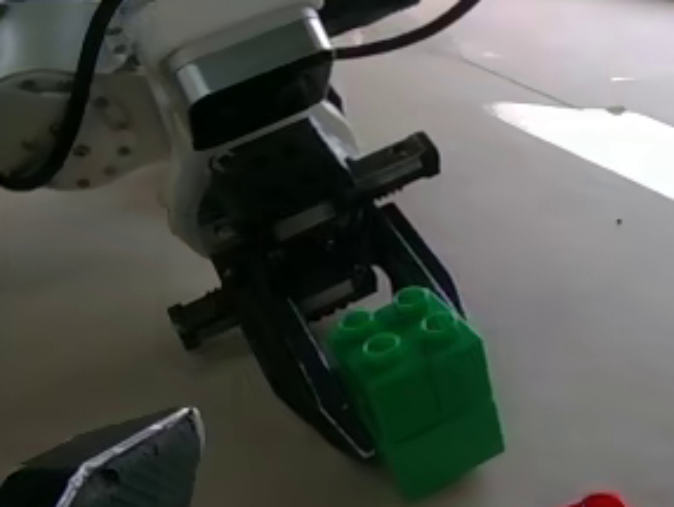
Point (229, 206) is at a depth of 28.0 centimeters.
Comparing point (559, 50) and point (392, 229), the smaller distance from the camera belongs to point (392, 229).
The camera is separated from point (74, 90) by 32.8 centimeters.
